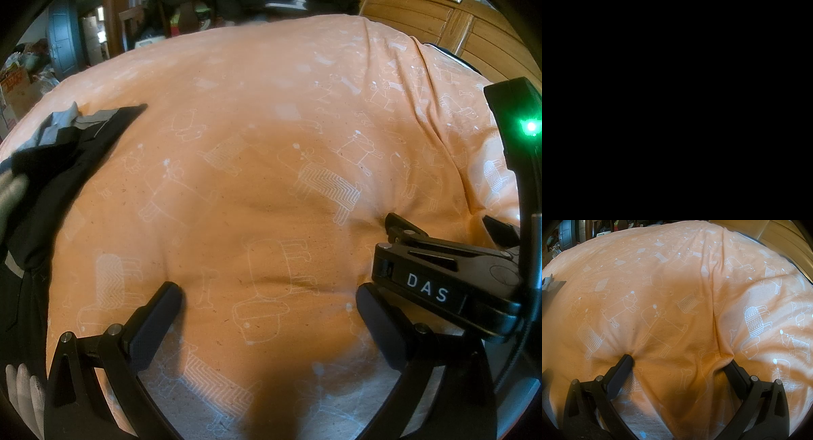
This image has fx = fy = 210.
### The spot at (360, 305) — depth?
10.2 centimetres.

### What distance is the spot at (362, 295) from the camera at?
10.3 centimetres.

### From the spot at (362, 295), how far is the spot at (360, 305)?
0.6 centimetres.

